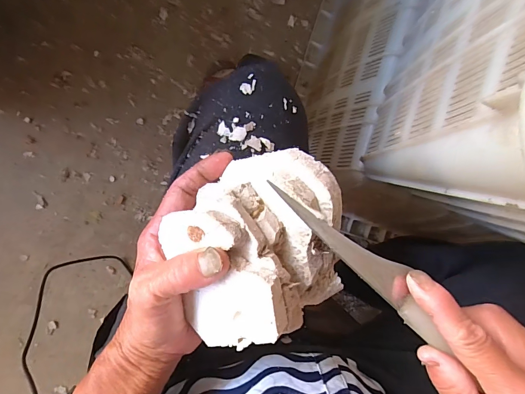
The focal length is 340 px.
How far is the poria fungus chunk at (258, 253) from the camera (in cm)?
21.0
